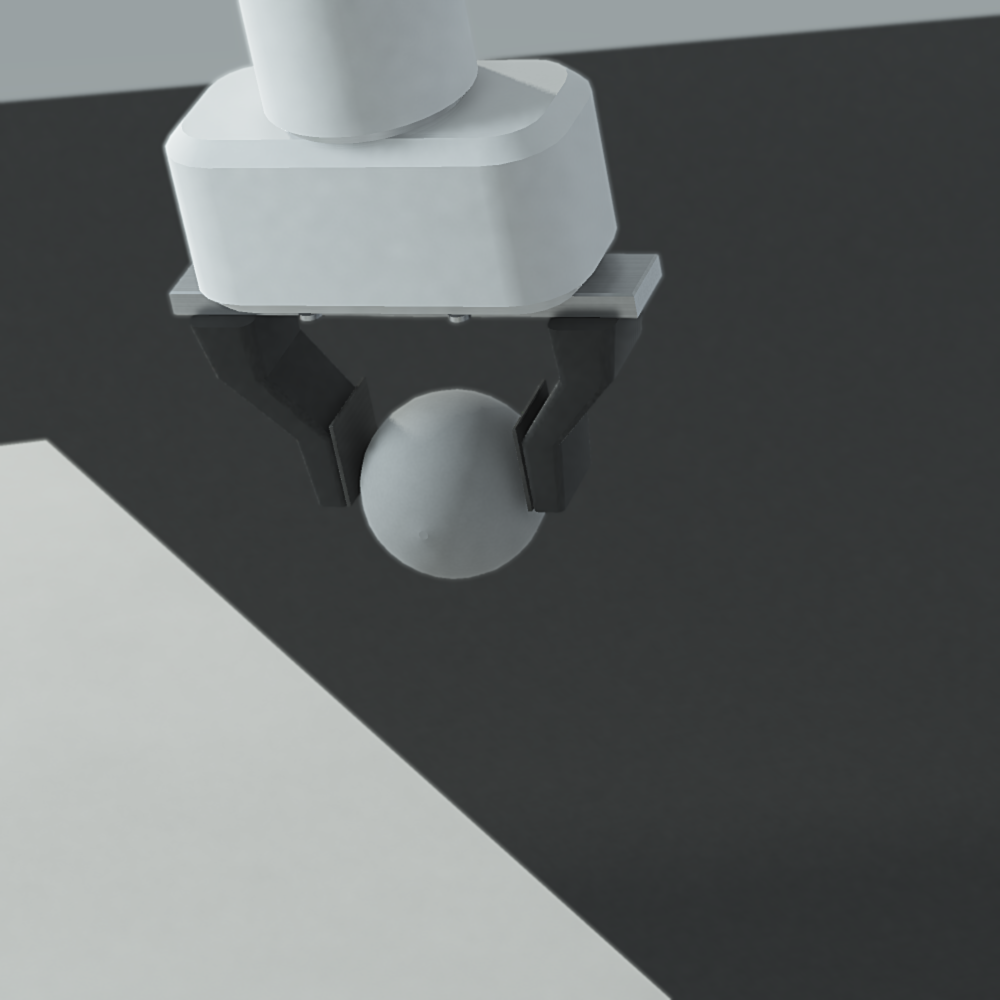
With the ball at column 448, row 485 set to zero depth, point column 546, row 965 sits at 0.22 metres.
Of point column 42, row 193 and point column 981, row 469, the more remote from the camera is point column 42, row 193.
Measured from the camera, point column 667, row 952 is 3.26 metres away.
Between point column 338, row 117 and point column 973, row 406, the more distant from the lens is point column 973, row 406.
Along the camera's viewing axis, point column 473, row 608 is 3.96 metres out.
